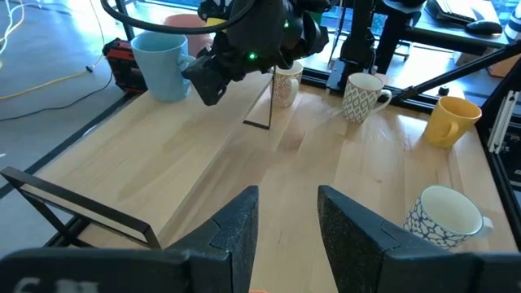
To drag the handle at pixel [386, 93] away from the centre of the photo, which way should it be pulled, right or left?
Right
If this photo were flipped left-to-right, would the handle be to the right or left of the blue mug at pixel [159, 54]?
Left
If a flash went off at the camera, which object would its light reach last, the blue mug at pixel [159, 54] or the handle?
The handle
If a printer prints this photo starting from its top edge, which of the blue-patterned cream mug at pixel [464, 223] or the handle gets printed first?
The handle
